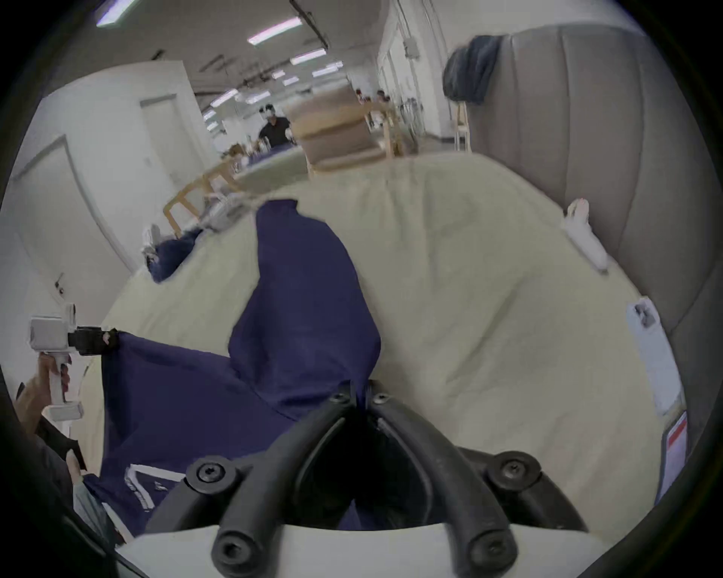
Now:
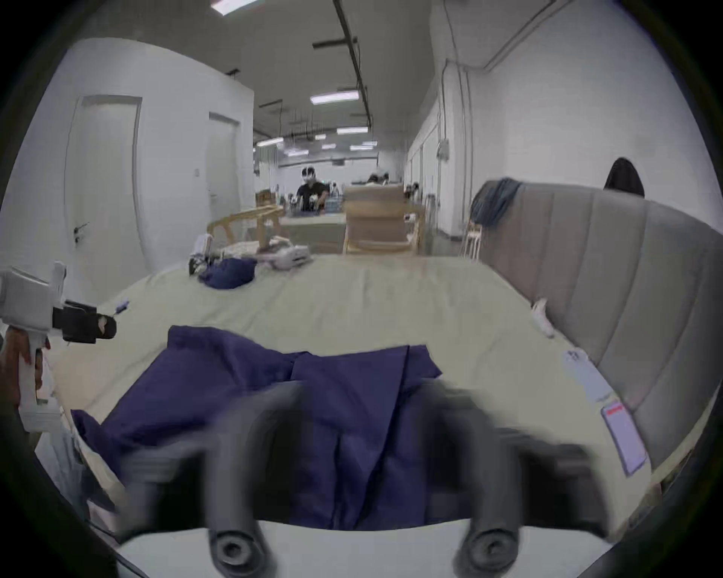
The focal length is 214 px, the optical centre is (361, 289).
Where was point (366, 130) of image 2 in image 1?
[324, 52]
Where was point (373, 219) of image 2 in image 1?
[329, 132]
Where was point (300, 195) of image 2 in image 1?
[263, 136]
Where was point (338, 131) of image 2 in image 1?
[293, 62]
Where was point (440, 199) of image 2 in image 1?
[421, 101]
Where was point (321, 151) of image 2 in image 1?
[285, 88]
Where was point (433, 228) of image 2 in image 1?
[420, 134]
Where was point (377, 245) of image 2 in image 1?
[343, 161]
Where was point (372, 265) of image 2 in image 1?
[321, 188]
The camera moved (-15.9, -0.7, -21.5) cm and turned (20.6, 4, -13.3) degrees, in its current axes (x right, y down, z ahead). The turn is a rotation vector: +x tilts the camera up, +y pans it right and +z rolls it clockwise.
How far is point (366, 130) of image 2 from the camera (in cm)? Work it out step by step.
Same point in image 1: (324, 52)
Lens distortion: too large to triangulate
Depth by eye ≈ 628.2 cm
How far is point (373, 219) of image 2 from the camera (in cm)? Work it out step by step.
Same point in image 1: (329, 132)
Lens distortion: too large to triangulate
Depth by eye ≈ 128.5 cm
